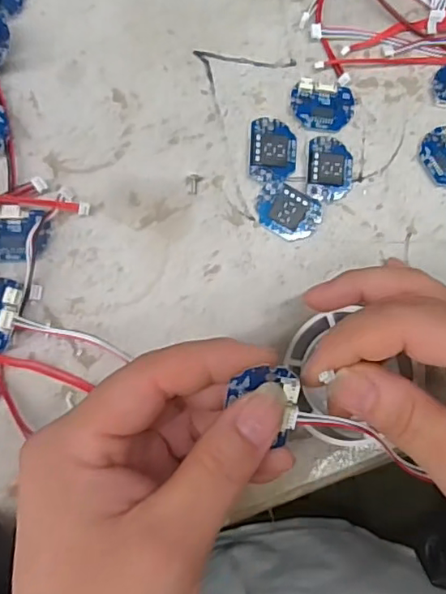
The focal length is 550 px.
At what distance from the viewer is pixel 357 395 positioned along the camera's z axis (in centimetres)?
16.7

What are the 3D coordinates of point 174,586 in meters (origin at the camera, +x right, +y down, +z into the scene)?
(-0.011, 0.074, 0.145)

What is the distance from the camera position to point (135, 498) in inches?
6.26

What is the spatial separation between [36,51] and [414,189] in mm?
181

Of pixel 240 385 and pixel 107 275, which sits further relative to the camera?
pixel 107 275

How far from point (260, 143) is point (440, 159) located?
85mm

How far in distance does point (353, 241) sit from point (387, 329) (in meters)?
0.10

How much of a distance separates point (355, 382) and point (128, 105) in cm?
16.2

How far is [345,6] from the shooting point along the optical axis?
0.26 meters

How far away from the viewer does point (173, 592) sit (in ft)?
0.48

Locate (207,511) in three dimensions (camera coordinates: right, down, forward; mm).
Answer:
(-3, 58, 152)

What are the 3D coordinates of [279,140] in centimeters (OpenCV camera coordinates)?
(2.7, -7.1, 24.6)

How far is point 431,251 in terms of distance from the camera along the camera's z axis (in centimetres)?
24.5

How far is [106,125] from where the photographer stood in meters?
0.25

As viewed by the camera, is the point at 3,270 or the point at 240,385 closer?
the point at 240,385

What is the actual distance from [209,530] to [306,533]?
0.837 feet

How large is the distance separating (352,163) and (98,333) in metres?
0.14

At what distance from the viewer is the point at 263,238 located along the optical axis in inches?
9.71

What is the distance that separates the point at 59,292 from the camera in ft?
0.81

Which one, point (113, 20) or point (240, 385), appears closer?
point (240, 385)

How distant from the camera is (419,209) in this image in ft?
0.81
